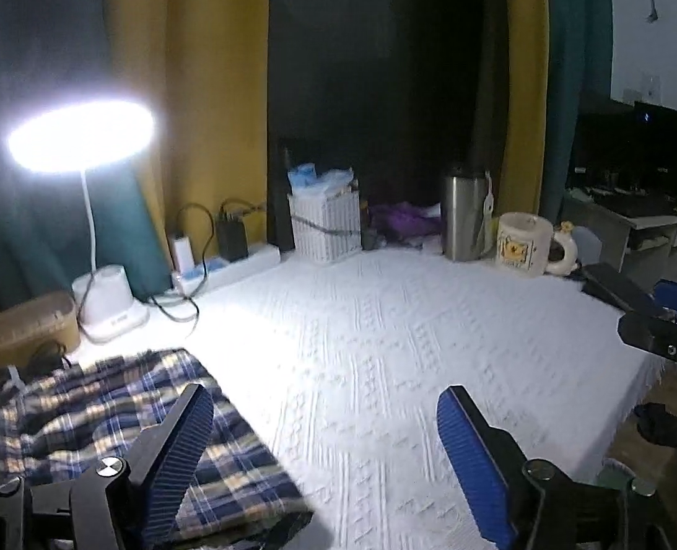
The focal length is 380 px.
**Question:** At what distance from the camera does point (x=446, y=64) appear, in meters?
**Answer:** 0.830 m

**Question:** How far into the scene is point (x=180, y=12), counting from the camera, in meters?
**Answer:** 0.433 m

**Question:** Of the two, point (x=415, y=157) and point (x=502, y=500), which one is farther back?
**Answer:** point (x=415, y=157)

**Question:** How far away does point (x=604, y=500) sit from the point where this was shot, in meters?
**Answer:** 0.061 m

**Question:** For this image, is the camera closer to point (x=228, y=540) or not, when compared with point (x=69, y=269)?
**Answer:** yes

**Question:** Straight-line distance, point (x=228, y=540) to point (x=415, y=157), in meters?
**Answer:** 0.862 m

